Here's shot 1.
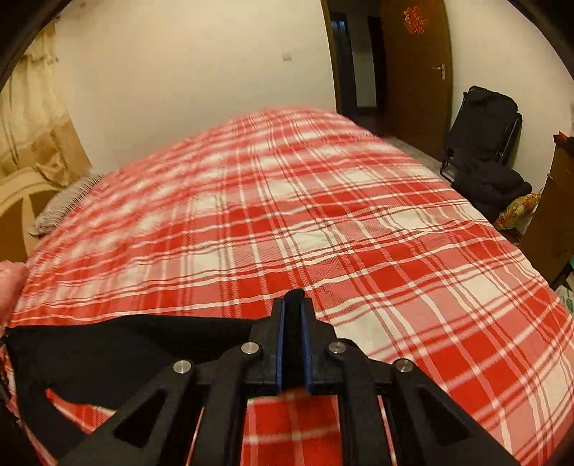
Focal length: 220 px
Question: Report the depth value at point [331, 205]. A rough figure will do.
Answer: 38 cm

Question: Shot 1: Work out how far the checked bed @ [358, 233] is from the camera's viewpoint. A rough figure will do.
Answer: 32 cm

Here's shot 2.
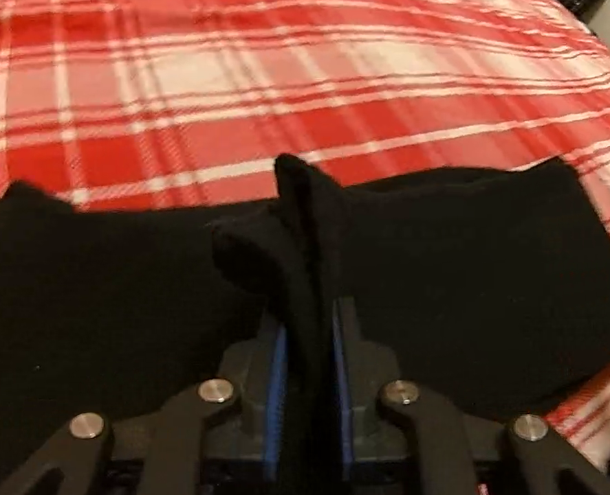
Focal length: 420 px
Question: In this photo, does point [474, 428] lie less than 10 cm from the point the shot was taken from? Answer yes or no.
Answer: yes

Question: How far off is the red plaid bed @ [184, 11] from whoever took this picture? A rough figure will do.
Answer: 27 cm

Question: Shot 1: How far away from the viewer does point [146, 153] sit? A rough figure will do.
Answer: 173 cm

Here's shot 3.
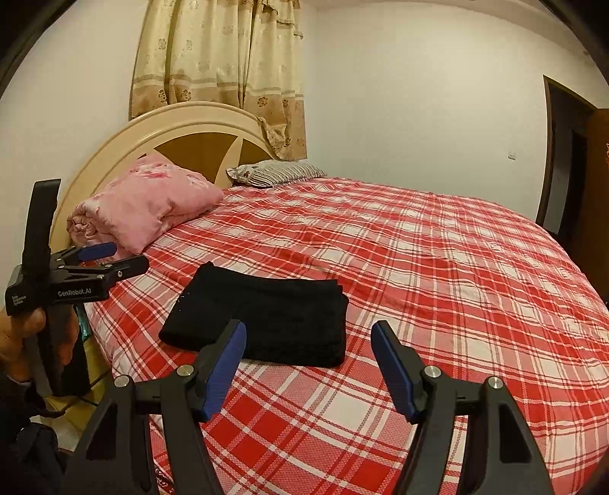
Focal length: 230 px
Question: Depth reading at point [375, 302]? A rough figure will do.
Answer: 40 cm

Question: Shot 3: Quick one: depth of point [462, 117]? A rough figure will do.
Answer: 150 cm

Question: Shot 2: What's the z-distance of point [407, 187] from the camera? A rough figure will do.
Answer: 22 cm

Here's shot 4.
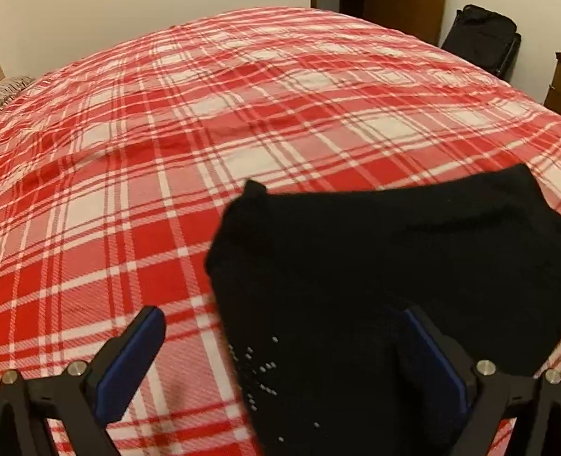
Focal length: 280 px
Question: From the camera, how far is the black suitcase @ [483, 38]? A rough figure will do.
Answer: 132 cm

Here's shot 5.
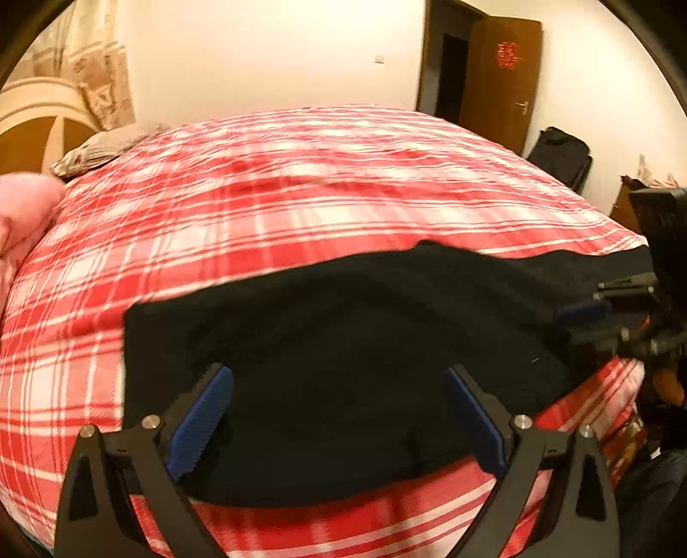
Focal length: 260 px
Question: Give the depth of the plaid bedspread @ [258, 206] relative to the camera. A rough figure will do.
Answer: 29 cm

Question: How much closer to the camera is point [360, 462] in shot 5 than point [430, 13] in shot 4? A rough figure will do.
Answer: 153 cm

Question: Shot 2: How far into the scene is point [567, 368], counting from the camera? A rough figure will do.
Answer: 19 cm

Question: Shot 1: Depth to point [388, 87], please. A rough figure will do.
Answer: 194 cm

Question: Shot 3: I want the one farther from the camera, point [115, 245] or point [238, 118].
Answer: point [238, 118]

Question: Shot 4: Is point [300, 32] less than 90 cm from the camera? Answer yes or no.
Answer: yes

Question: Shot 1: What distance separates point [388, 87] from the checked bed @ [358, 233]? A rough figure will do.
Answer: 273 cm

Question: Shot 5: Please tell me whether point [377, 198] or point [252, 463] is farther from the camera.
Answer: point [377, 198]

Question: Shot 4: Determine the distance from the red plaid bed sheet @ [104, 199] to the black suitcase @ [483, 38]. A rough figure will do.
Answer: 244 cm

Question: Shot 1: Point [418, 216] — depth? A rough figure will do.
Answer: 32 cm

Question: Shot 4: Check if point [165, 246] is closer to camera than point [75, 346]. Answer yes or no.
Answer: no

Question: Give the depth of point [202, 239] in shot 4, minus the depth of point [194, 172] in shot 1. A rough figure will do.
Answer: -43 cm

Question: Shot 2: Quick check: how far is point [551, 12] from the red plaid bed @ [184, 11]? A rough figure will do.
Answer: 63 cm

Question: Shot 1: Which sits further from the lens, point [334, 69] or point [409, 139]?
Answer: point [409, 139]

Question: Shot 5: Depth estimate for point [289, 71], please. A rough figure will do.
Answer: 152 cm

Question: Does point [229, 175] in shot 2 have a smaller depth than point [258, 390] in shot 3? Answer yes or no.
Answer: yes

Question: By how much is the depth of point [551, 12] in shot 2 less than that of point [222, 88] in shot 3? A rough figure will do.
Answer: 55 cm

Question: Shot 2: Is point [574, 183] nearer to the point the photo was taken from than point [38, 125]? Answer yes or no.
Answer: no

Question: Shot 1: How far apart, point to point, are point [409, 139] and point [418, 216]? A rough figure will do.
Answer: 238 cm

